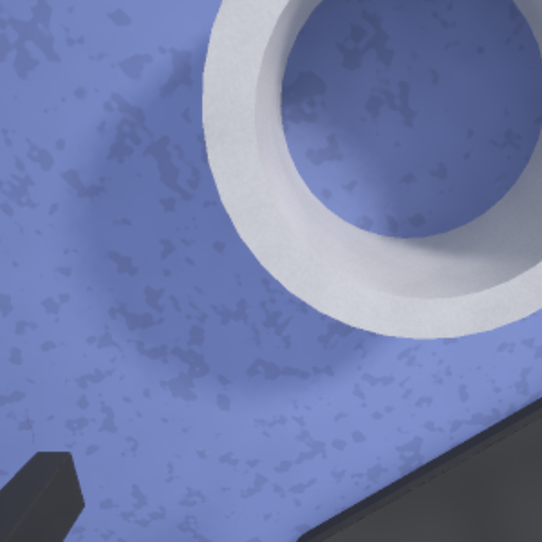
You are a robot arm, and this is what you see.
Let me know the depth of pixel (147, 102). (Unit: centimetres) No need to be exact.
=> 16 cm
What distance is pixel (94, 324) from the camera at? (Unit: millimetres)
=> 190 mm
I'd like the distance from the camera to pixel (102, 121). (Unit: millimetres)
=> 166 mm
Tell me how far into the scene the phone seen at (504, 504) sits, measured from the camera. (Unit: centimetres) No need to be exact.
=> 19 cm
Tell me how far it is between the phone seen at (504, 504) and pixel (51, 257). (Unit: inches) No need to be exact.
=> 7 in
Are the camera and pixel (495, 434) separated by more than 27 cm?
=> no
